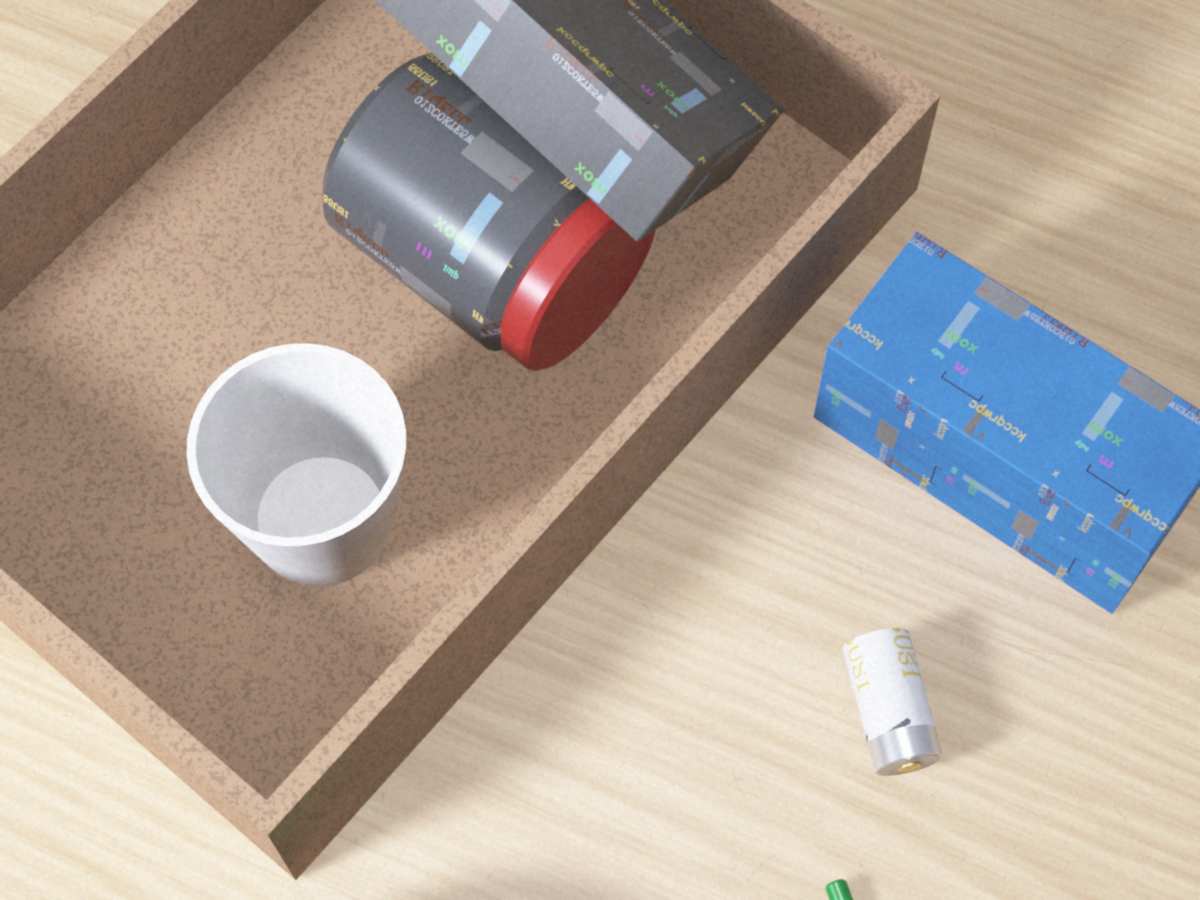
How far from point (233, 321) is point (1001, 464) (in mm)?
316

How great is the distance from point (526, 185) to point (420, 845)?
25.0cm

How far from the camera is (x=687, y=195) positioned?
873 mm

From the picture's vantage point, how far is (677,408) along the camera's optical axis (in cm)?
87.6

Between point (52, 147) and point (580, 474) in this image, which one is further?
point (52, 147)

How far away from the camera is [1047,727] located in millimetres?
880

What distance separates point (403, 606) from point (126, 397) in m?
0.145

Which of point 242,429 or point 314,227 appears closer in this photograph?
point 242,429

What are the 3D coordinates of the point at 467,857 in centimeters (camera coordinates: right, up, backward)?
(-4.9, -15.2, -86.3)

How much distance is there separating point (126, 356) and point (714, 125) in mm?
259

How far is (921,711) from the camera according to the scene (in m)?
0.859

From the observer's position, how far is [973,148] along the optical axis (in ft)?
3.201

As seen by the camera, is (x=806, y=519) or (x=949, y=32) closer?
(x=806, y=519)

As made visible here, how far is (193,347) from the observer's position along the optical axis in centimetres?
94.0

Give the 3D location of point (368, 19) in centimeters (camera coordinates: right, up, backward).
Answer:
(-10.0, 18.6, -99.9)

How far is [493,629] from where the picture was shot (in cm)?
86.2

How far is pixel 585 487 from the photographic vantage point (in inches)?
33.07
